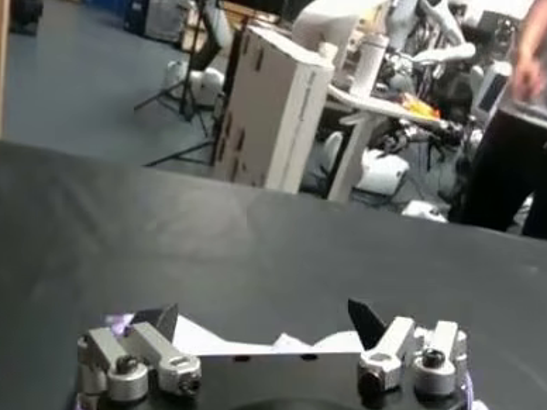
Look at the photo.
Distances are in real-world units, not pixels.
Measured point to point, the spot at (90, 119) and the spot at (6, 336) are 279.2 cm apart.
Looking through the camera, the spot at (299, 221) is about 58.3 cm away.
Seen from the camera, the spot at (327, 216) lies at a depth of 62.1 cm.
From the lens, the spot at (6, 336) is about 30.2 cm away.
